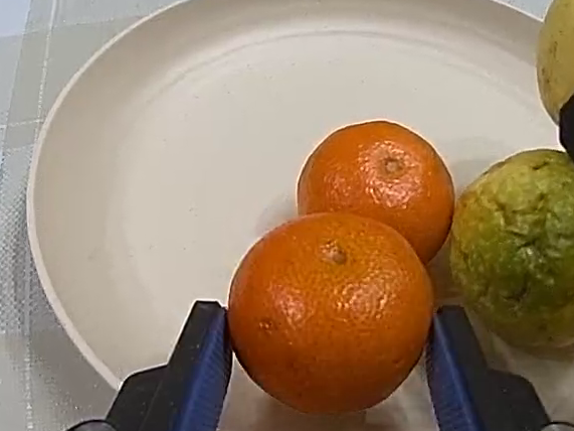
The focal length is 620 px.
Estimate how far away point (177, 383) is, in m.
0.092
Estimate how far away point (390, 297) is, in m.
0.125
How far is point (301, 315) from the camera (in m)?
0.122
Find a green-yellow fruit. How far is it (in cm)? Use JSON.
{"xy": [547, 243], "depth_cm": 14.7}
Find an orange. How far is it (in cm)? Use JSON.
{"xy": [330, 302], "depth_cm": 12.2}
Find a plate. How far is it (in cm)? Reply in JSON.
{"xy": [173, 152], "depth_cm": 24.0}
